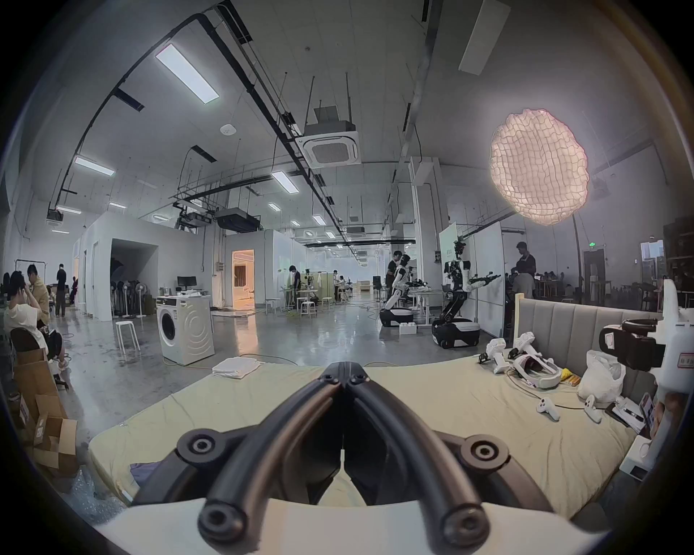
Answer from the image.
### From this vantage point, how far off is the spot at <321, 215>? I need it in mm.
about 7612 millimeters

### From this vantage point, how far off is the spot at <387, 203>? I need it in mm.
about 7834 millimeters

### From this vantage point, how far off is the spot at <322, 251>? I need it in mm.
about 7671 millimeters

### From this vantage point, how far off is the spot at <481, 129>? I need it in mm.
about 3905 millimeters

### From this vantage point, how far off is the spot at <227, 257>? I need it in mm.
about 6996 millimeters

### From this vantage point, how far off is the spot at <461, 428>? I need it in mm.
about 511 millimeters

